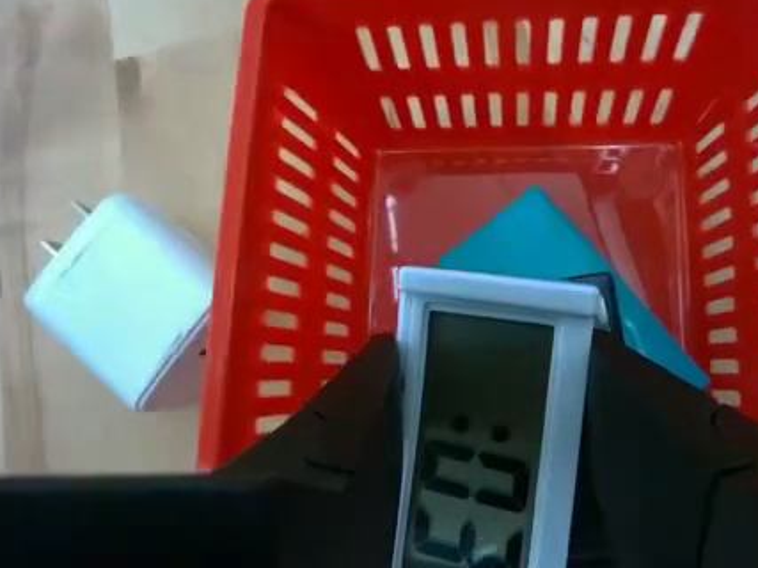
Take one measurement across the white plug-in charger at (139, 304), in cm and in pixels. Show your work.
Real span ~ 3.8 cm
Opposite edges: (85, 363), (198, 242)
Span in the image = sqrt((198 - 85)**2 + (363 - 242)**2) = 166 px
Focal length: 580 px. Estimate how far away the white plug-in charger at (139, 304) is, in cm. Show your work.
Depth = focal length * real span / span in the image = 580 * 3.8 / 166 = 13.3 cm
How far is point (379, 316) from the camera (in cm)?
15.6
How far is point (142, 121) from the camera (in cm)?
17.8
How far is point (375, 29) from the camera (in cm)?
12.2
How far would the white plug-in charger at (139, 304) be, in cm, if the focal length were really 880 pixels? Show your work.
Depth = focal length * real span / span in the image = 880 * 3.8 / 166 = 20.1 cm
